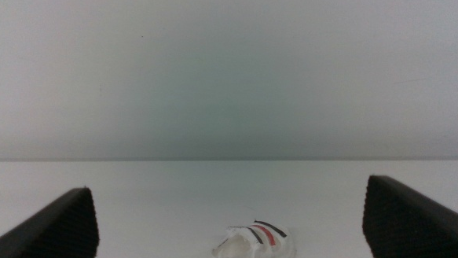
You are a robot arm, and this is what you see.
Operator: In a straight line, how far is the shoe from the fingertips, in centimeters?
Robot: 27.4 centimetres
